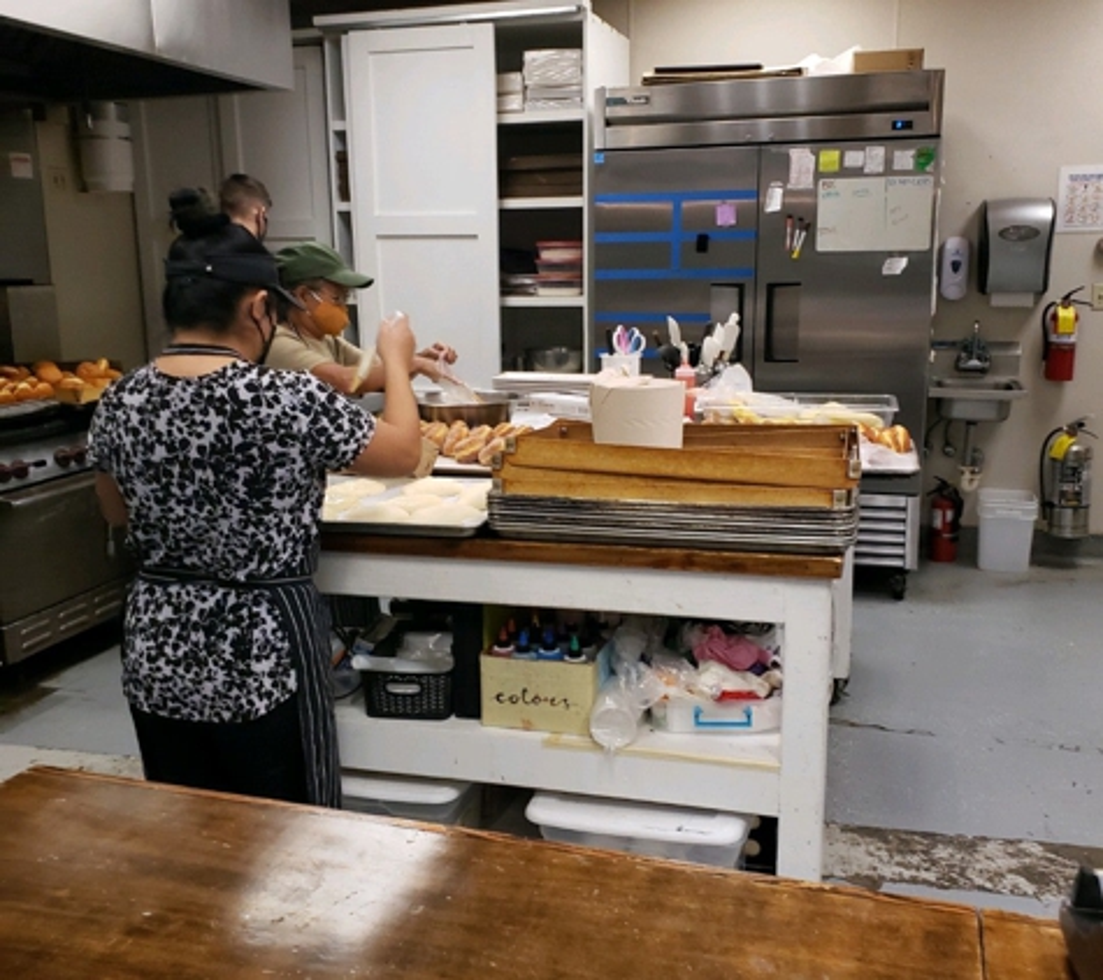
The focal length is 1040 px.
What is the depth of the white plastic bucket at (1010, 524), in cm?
465.2
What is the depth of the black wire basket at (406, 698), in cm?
208.4
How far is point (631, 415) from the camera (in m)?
1.96
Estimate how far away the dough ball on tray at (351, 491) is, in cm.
228.1
